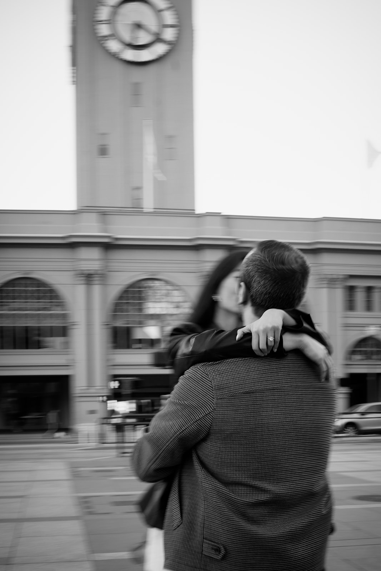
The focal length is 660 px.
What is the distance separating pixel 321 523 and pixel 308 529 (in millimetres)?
75

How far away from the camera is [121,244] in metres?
37.5

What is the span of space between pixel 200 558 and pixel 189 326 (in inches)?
40.2

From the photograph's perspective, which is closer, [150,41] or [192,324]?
[192,324]

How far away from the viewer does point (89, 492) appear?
889 centimetres

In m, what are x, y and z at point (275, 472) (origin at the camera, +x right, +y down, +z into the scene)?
(0.25, 0.55, 1.95)

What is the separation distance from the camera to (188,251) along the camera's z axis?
3844cm

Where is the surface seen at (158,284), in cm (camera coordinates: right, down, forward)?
(-182, -7, 3800)

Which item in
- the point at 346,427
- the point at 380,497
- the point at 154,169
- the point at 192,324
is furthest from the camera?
the point at 154,169

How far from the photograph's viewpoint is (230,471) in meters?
1.94

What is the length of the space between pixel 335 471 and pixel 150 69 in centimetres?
3878

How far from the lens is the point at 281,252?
2.08 m

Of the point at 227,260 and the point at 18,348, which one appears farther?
the point at 18,348

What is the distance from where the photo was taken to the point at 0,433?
1489 inches

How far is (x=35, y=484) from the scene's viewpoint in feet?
32.7

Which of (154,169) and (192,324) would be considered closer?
(192,324)

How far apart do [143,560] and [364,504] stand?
3308mm

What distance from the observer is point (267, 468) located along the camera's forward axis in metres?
1.94

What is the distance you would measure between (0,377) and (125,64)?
22.4m

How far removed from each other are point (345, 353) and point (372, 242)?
708 centimetres

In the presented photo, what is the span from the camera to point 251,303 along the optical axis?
2.13 m

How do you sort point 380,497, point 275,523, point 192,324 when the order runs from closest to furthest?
1. point 275,523
2. point 192,324
3. point 380,497

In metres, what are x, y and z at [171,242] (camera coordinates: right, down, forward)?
(-1.10, -2.44, 38.00)
